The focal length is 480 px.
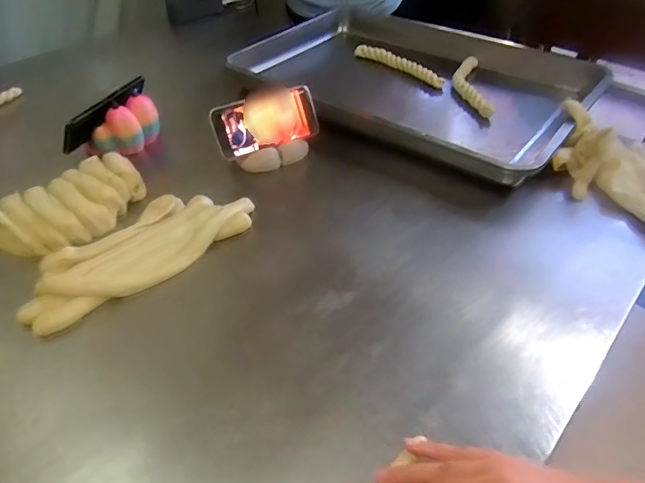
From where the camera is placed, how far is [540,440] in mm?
413

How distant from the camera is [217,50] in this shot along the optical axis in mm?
1248

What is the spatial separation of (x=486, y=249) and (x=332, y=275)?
0.209m

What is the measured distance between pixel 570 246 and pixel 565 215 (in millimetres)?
58

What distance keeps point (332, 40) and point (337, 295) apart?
0.750m

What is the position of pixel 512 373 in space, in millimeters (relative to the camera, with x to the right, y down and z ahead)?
(187, 130, 470)

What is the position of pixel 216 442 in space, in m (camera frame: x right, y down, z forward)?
(-0.090, 0.170, 0.404)

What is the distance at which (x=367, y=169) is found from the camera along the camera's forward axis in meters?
0.708

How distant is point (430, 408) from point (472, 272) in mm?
207

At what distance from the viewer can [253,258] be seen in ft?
1.899

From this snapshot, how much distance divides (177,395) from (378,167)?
0.422 meters

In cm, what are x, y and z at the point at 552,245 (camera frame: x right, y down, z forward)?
(29.3, 0.5, 60.9)

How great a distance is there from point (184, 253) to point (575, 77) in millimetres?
746

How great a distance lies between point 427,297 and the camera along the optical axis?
553 mm

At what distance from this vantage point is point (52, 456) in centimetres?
40.0

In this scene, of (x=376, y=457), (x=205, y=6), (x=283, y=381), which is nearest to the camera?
(x=376, y=457)

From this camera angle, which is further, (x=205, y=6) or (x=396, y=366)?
(x=205, y=6)

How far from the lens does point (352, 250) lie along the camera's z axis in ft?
1.904

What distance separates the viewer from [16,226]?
22.60 inches

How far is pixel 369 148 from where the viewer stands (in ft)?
2.492

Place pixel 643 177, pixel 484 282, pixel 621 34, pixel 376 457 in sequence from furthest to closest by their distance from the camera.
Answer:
pixel 621 34 → pixel 643 177 → pixel 484 282 → pixel 376 457

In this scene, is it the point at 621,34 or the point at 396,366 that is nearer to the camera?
the point at 396,366

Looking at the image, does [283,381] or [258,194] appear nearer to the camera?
[283,381]
